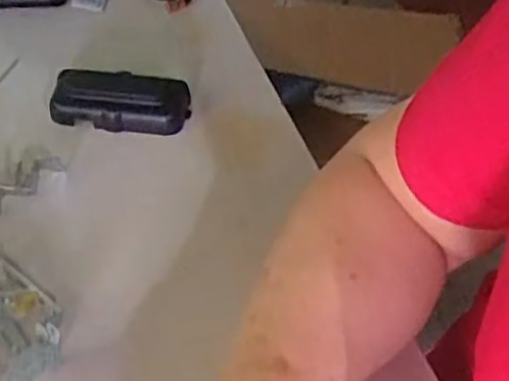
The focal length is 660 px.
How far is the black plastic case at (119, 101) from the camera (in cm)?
53.4
